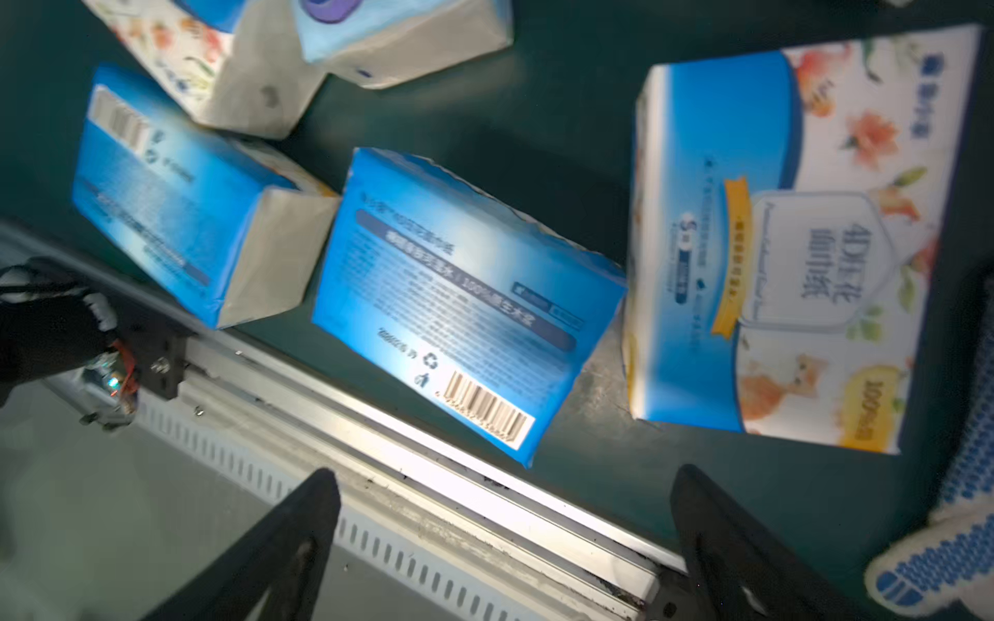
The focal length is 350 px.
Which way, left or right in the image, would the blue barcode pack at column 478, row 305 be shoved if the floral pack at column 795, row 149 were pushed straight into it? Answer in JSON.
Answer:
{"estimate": "left"}
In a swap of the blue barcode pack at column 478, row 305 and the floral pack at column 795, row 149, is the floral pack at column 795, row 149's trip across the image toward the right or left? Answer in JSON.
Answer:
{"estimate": "left"}
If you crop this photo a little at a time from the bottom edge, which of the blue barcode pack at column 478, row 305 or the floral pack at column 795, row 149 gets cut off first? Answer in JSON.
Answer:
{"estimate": "the blue barcode pack"}
